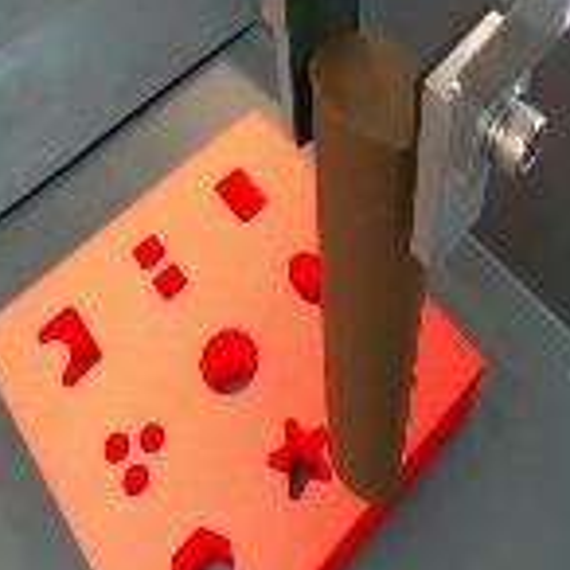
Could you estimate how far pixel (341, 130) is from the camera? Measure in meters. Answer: About 0.133m
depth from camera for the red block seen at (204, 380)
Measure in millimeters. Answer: About 386mm
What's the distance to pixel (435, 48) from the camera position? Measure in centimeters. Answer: About 45.4cm
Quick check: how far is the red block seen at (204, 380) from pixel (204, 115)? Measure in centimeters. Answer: About 22.0cm
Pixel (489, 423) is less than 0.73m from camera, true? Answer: Yes
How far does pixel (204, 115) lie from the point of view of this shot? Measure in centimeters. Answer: About 54.0cm
